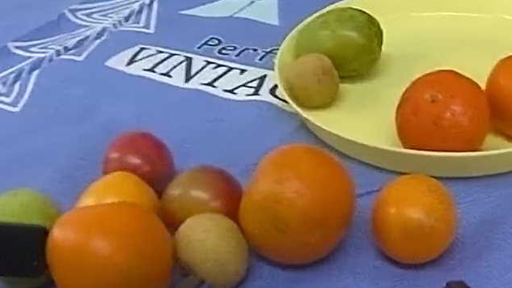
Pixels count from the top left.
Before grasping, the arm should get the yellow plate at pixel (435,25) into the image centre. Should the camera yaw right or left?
right

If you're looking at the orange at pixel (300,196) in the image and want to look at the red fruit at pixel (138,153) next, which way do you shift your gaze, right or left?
left

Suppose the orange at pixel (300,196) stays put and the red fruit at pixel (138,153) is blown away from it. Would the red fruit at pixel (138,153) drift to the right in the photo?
no

